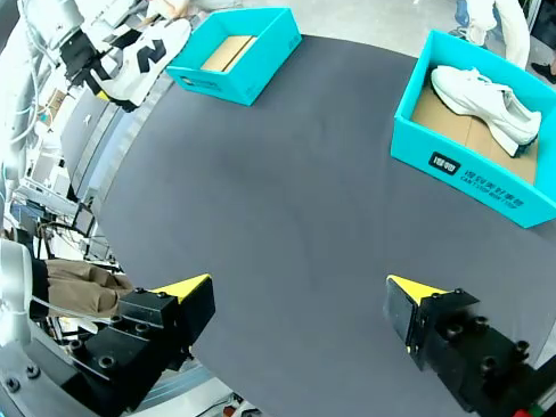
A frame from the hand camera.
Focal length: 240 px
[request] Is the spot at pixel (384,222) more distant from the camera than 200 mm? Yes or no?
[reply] Yes
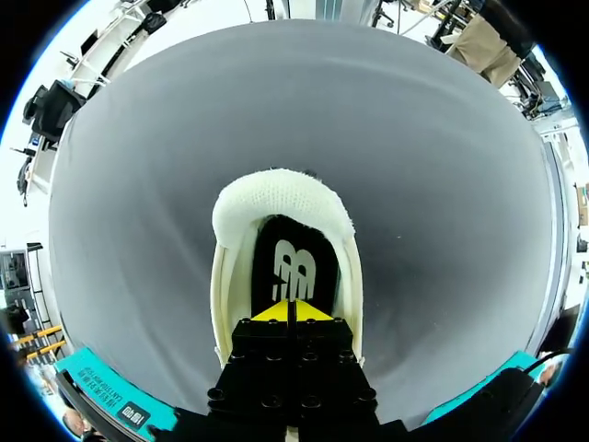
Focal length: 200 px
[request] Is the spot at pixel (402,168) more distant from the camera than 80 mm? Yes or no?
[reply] Yes
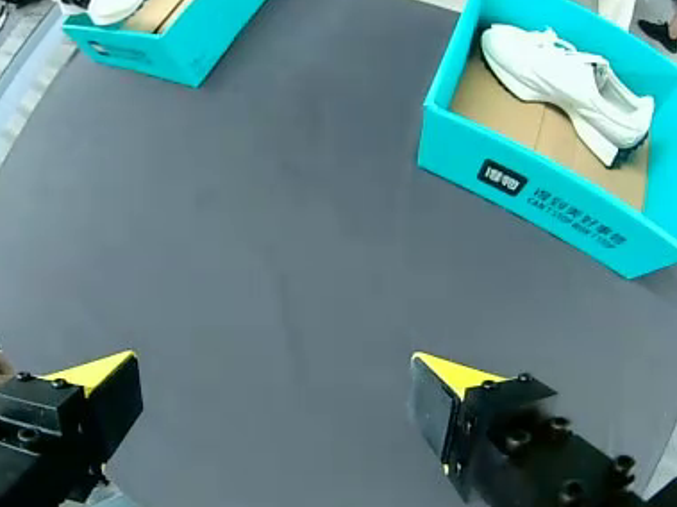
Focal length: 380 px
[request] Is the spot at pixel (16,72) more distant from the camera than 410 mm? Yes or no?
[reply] Yes
